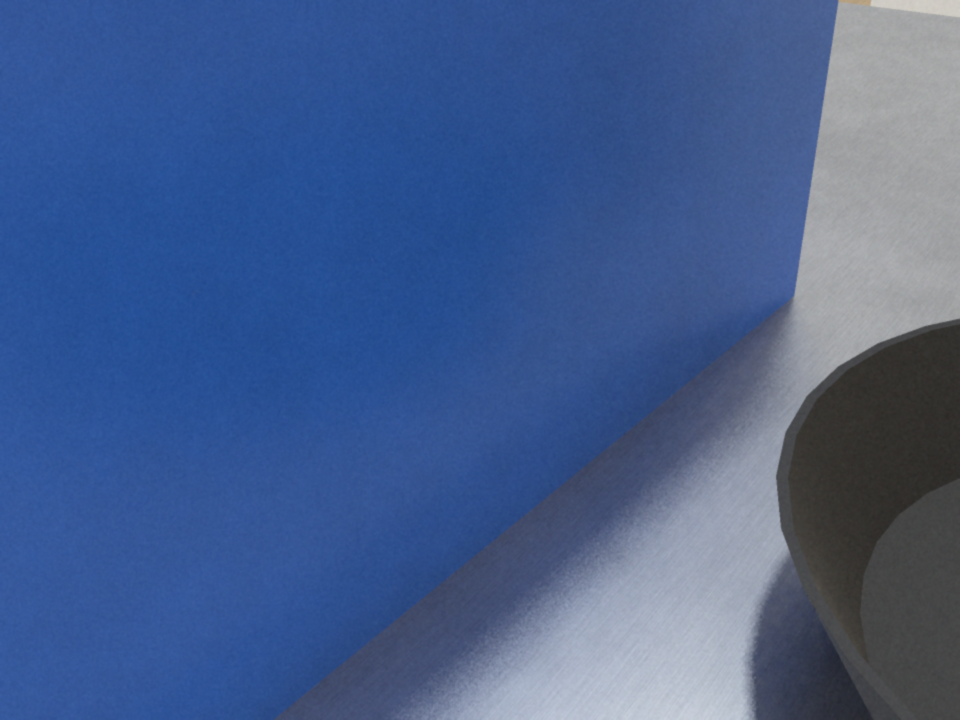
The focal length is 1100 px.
Quick one: depth of the spot at pixel (597, 658) (meters)? About 0.288 m
What's the extra depth of the spot at pixel (775, 429) beyond the spot at pixel (322, 521) (meters)? About 0.116 m
Taking depth into account, what's the distance between the spot at pixel (597, 658) and the spot at pixel (121, 549) (meters)? About 0.131 m
How far is the spot at pixel (775, 429) from the spot at pixel (322, 521) (meters)? About 0.182 m
Roughly how far is the spot at pixel (430, 72) from the spot at pixel (244, 501) in the actual scene (meters)? About 0.102 m
Find the distance between the spot at pixel (430, 72) and the camera. Report lengths in meters. About 0.242 m
Guess how far the spot at pixel (353, 82) is from the lens. Report lengths in meters. About 0.224 m
